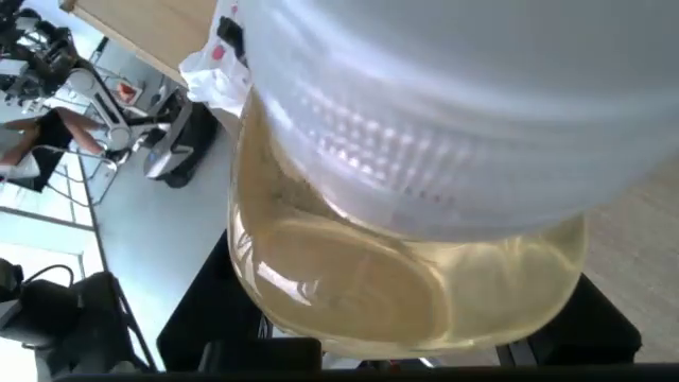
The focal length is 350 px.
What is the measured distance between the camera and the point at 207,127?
2042mm

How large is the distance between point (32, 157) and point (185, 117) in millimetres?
1485

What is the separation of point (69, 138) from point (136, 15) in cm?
250.7

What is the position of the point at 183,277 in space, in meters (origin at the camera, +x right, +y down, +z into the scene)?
(-0.819, 0.456, 1.820)

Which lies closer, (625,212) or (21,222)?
(625,212)

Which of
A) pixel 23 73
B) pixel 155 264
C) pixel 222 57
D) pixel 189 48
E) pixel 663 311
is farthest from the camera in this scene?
pixel 155 264

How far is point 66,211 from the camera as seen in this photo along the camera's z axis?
2.727 meters

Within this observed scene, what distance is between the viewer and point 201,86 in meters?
0.515

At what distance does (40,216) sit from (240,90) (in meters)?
2.875

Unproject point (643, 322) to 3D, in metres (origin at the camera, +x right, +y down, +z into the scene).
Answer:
(0.205, 0.088, 0.232)

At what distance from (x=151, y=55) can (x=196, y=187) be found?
1340 millimetres

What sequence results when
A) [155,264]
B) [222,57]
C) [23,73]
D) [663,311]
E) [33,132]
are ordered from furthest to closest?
[33,132], [155,264], [23,73], [222,57], [663,311]

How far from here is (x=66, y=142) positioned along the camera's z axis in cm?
265.5

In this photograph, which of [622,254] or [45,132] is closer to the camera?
[622,254]

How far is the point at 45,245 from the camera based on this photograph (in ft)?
7.998

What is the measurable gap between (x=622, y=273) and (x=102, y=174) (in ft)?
11.750

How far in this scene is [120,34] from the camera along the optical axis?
761mm

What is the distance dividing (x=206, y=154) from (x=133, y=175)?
3.082 feet

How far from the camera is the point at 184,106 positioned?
2.016 metres

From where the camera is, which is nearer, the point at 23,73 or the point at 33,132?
the point at 23,73

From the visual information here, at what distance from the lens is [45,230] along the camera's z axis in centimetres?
246.8

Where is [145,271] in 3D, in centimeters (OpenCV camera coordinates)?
(-115.2, 48.0, 206.5)

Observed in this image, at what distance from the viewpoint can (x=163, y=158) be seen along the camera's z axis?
6.400 feet
